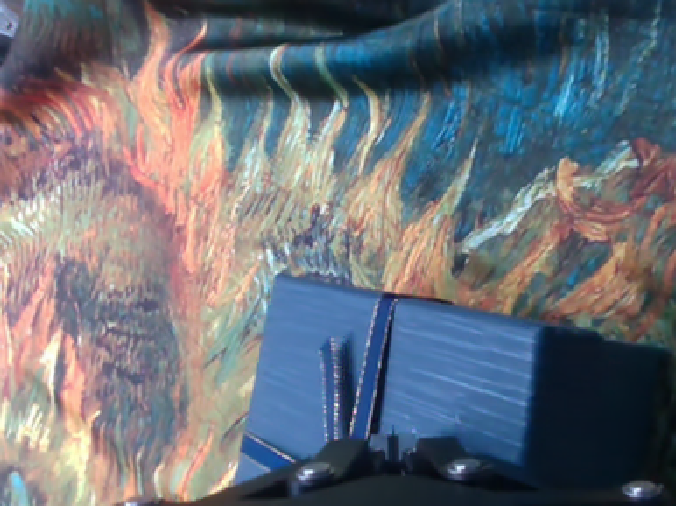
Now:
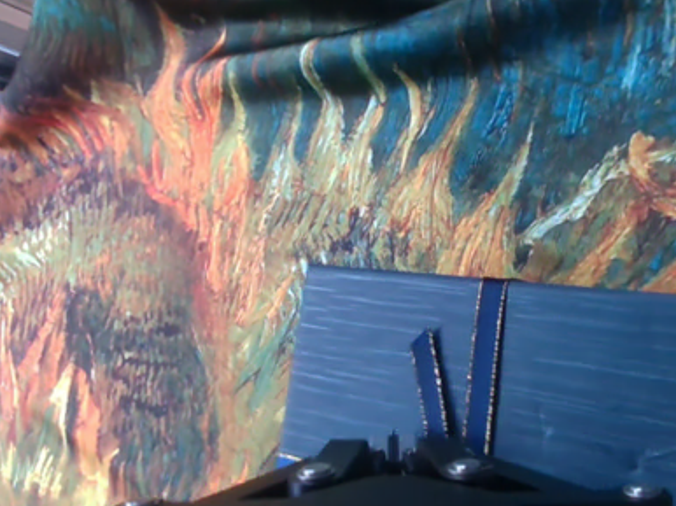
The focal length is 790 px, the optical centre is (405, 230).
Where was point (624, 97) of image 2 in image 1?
[556, 123]
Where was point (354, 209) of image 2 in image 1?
[316, 206]
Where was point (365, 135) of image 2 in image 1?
[328, 137]
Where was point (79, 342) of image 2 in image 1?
[68, 309]
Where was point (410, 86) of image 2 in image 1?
[370, 95]
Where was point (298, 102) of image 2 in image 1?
[269, 100]
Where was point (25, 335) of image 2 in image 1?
[19, 299]
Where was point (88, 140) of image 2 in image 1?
[78, 119]
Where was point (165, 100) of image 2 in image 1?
[149, 87]
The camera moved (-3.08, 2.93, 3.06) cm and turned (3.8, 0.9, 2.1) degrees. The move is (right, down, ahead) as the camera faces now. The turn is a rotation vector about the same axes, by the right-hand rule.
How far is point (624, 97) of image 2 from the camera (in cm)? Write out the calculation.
In image 1: (556, 123)
Lens distortion: small
Without the rotation = (556, 123) rotated by (-3.8, -0.9, -2.1) degrees = (539, 171)
Shift in x = 539 - 624 = -85 px
Pixels from centre = 539 - 405 = 134 px
Depth = (focal length * move right - pixels from centre * move ahead) / shift = (790 * (-3.08) - 134 * 3.06) / (-85) = (-2433.2 - 410.04) / (-85) = -2843.24 / (-85) = 33.4 cm
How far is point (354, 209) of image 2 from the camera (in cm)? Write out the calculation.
In image 1: (316, 206)
Lens distortion: small
Without the rotation = (316, 206) rotated by (-3.8, -0.9, -2.1) degrees = (304, 262)
Shift in y = 262 - 209 = 53 px
Pixels from centre = 262 - 230 = 32 px
Depth = (focal length * move down - pixels from centre * move ahead) / shift = (790 * 2.93 - 32 * 3.06) / 53 = (2314.7 - 97.92) / 53 = 2216.78 / 53 = 41.8 cm
